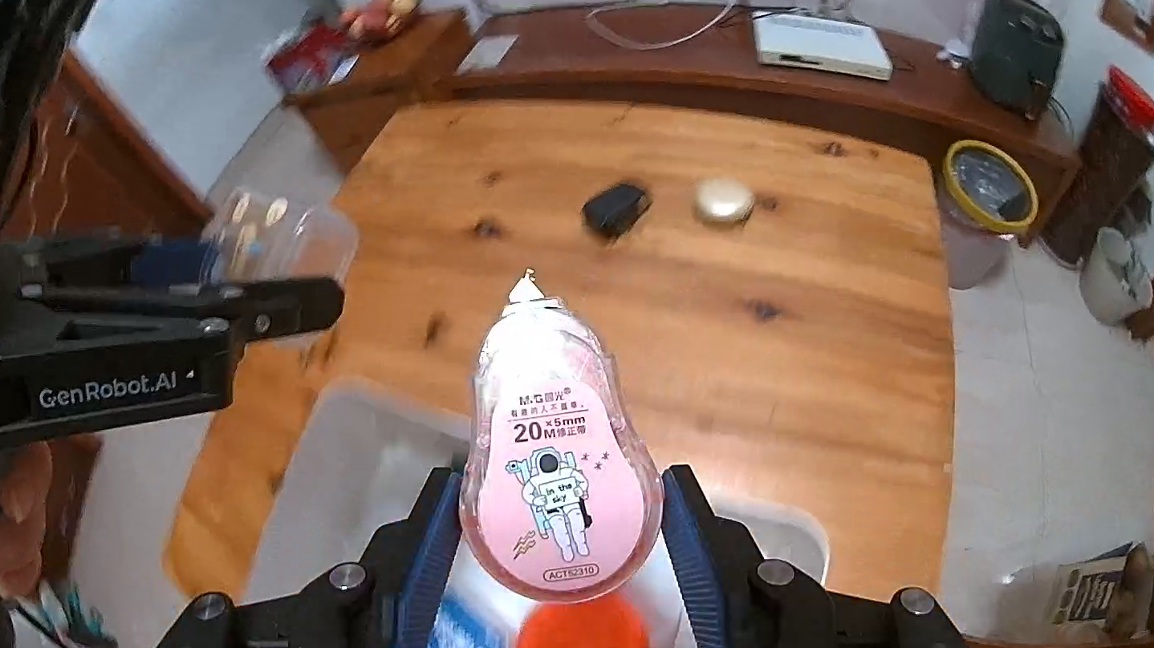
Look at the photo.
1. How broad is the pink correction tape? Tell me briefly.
3.8 cm, roughly.
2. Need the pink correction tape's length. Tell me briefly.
Around 6.3 cm long.
